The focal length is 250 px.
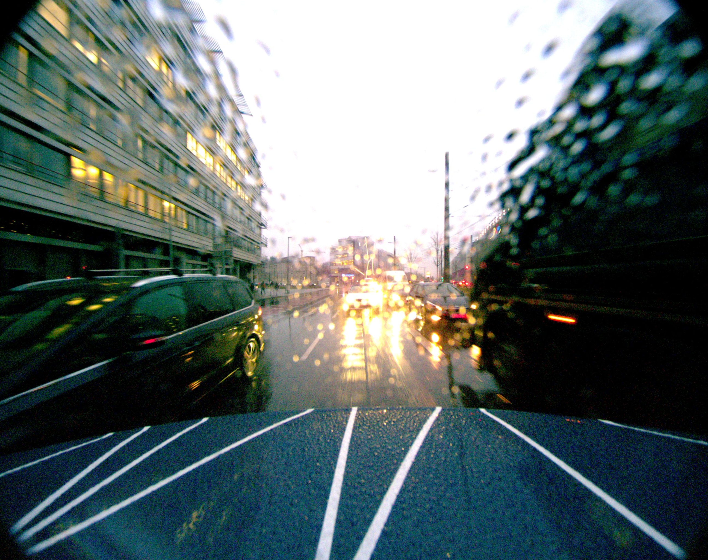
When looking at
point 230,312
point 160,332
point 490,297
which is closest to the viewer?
point 160,332

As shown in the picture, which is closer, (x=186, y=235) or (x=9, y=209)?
(x=9, y=209)

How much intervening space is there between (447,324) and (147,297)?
24.4 ft

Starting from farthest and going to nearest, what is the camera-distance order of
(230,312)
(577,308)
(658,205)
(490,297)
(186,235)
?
(186,235)
(230,312)
(490,297)
(577,308)
(658,205)

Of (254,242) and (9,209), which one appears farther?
(254,242)

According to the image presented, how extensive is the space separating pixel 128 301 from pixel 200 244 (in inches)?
892

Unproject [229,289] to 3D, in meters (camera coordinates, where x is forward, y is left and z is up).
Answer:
(4.13, 2.10, -0.12)

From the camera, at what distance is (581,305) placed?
197 centimetres

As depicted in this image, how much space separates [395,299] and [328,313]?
13.1ft

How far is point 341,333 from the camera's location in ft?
26.7

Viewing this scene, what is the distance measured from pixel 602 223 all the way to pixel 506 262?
864 millimetres

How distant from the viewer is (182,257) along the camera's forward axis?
20.0 metres

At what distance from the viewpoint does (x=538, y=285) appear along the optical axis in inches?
95.9

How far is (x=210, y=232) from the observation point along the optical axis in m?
23.9

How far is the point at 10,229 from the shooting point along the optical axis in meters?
10.0

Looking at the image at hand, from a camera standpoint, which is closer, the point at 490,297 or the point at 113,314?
the point at 113,314

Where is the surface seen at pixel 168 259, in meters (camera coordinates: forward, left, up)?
(19.11, 14.39, 1.77)

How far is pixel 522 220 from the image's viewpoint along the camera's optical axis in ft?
9.23

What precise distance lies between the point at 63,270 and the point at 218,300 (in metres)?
15.1

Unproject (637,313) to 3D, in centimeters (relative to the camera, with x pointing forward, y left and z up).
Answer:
(163, -184, -20)

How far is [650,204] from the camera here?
1.74 metres

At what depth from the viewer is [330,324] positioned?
10065 mm

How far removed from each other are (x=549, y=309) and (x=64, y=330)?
518cm
